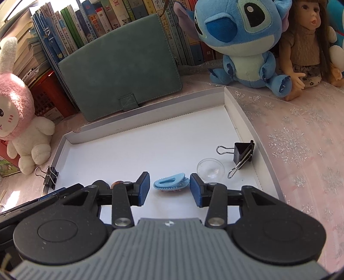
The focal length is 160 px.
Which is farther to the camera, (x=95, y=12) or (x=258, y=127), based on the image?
(x=95, y=12)

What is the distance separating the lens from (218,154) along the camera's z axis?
0.615ft

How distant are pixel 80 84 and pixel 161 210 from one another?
26.7 cm

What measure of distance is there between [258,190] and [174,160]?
12.7 cm

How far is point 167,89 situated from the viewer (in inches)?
11.13

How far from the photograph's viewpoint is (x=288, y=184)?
0.138 metres

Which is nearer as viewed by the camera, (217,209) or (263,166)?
(217,209)

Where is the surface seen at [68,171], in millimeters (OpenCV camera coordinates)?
(-176, 61, 234)

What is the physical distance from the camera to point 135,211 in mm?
168

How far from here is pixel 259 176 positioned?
5.88 inches

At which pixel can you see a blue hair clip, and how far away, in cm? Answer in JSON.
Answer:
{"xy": [171, 184], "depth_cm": 16.6}

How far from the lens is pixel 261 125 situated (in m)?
0.198

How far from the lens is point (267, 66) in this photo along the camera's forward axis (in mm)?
198

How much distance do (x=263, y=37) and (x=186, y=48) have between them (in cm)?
19.5

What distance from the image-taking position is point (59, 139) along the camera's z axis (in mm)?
312

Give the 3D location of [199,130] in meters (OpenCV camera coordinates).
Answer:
(0.041, -0.009, 0.218)

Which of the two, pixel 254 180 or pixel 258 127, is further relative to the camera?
pixel 258 127

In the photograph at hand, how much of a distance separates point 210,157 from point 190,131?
0.052 meters
